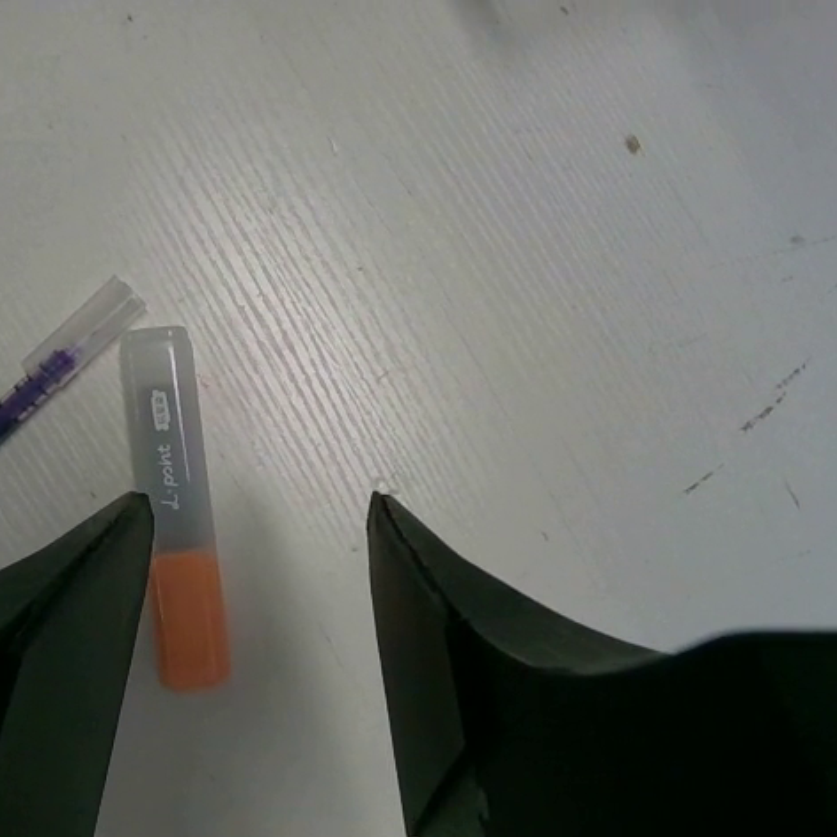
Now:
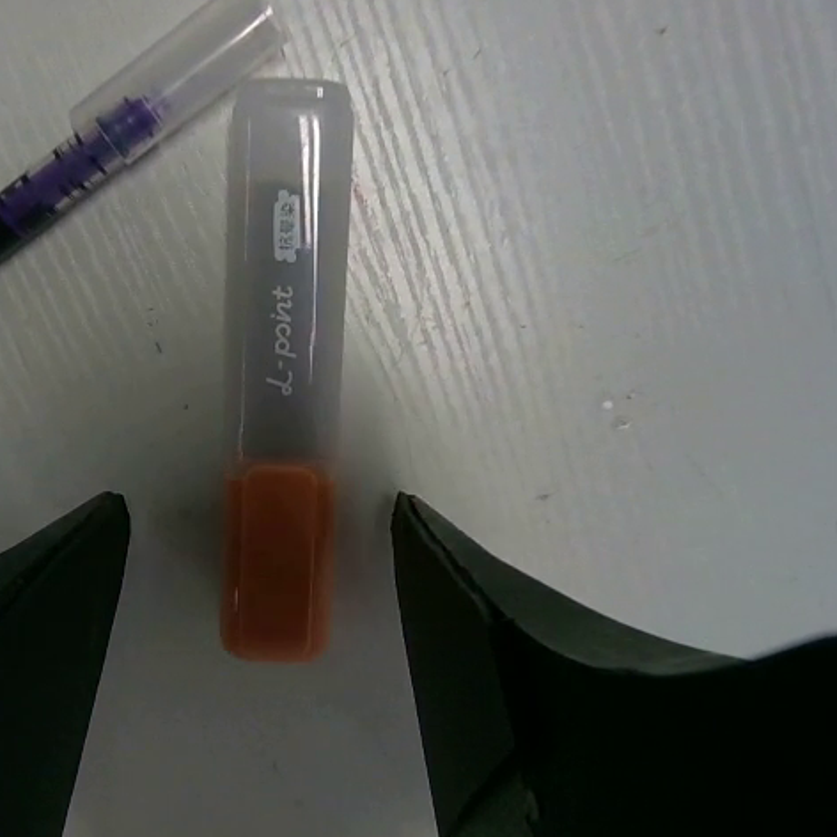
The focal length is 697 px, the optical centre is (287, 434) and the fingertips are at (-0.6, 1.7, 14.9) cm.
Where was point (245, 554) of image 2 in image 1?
[165, 616]
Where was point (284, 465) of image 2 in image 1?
[181, 553]
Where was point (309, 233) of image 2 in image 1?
[175, 411]
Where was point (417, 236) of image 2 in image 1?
[244, 402]
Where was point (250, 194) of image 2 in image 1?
[136, 394]
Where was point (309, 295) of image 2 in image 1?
[180, 447]
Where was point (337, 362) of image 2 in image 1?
[206, 485]
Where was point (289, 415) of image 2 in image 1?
[180, 522]
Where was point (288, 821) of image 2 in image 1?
[227, 820]
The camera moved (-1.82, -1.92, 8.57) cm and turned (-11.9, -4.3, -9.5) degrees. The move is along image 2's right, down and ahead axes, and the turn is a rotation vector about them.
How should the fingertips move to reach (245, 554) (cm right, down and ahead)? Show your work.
Same point in image 1: (165, 616)
Lens distortion: small
With the camera's turn undone = (165, 616) rotated by (11.9, 4.3, 9.5) degrees = (206, 449)
Shift in y = 449 - 554 = -105 px
Pixels from centre = 449 - 434 = 15 px
Depth = (focal length × move down - pixels from centre × move ahead) / shift = (697 × (-1.92) - 15 × 8.57) / (-105) = (-1338.24 - 128.55) / (-105) = -1466.79 / (-105) = 14.0 cm
Right of the camera = (x - centre x) × depth / focal length = (245 - 287) × 14.0 / 697 = -0.8 cm
Down from the camera = (y - centre y) × depth / focal length = (554 - 434) × 14.0 / 697 = 2.4 cm
Offset = (right, down, depth) - fingertips = (-0.8, 2.4, 14.0) - (-0.6, 1.7, 14.9) = (-0.2, 0.7, -0.9) cm
If I closed now, would that point be between the fingertips? yes
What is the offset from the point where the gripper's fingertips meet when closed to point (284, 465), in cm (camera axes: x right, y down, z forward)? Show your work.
Same point in image 1: (181, 553)
Lens distortion: small
With the camera's turn undone = (181, 553) rotated by (11.9, 4.3, 9.5) degrees = (229, 393)
Shift in y = 393 - 465 = -72 px
Pixels from centre = 393 - 434 = -41 px
Depth = (focal length × move down - pixels from centre × move ahead) / shift = (697 × (-1.92) - (-41) × 8.57) / (-72) = (-1338.24 - (-351.37)) / (-72) = -986.87 / (-72) = 13.7 cm
Right of the camera = (x - centre x) × depth / focal length = (284 - 287) × 13.7 / 697 = -0.1 cm
Down from the camera = (y - centre y) × depth / focal length = (465 - 434) × 13.7 / 697 = 0.6 cm
Offset = (right, down, depth) - fingertips = (-0.1, 0.6, 13.7) - (-0.6, 1.7, 14.9) = (0.5, -1.1, -1.2) cm
If I closed now, would that point be between the fingertips? maybe
